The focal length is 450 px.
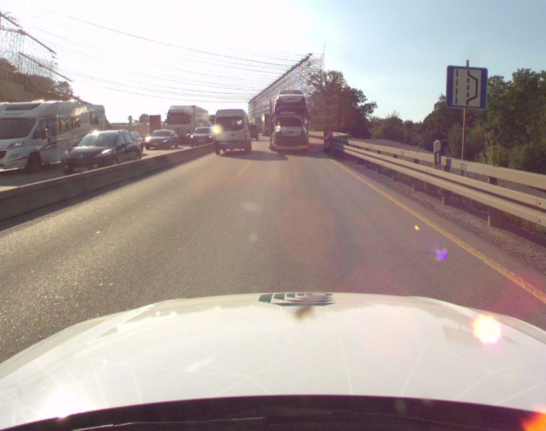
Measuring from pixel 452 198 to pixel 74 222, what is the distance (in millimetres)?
8030

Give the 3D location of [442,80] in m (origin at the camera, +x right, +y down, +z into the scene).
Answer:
(3.36, -2.61, 8.47)

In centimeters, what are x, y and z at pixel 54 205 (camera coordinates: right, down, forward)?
(-451, -24, 965)

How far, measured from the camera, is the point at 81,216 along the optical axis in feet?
27.5

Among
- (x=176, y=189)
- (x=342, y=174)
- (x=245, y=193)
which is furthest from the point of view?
(x=342, y=174)

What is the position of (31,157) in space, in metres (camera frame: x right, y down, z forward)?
(-8.67, -2.12, 16.44)

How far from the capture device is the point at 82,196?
10.9 m

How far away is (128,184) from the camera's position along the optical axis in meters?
13.1

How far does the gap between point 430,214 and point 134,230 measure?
4.86 metres

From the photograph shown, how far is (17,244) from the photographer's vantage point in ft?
21.2

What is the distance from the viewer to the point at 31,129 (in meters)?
16.4

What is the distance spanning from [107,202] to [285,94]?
16.9m

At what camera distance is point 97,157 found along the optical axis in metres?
15.2

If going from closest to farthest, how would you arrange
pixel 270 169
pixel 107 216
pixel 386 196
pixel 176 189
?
pixel 107 216
pixel 386 196
pixel 176 189
pixel 270 169

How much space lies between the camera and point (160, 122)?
1918 inches

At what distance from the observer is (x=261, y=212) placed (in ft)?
27.5

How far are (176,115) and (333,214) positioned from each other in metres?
39.7

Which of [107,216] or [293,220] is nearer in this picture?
[293,220]

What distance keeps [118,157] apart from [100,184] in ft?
13.9

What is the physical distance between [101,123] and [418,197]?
17390 mm

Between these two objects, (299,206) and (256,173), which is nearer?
(299,206)

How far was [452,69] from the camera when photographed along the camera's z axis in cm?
841
